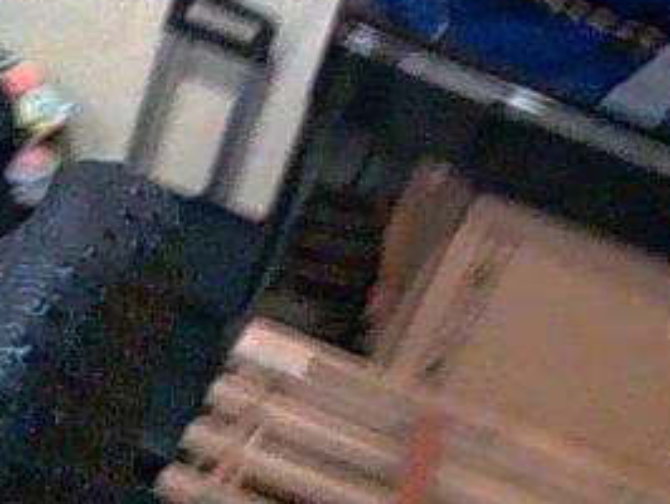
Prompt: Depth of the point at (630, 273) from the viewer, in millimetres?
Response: 678

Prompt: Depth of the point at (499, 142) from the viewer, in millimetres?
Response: 649

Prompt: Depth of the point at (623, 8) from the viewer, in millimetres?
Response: 897

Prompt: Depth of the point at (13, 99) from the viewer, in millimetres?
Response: 1300

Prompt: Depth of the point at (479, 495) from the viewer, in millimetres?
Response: 662

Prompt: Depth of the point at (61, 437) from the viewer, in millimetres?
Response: 77

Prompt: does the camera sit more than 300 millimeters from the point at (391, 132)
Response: yes

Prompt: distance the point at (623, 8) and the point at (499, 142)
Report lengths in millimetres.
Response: 330

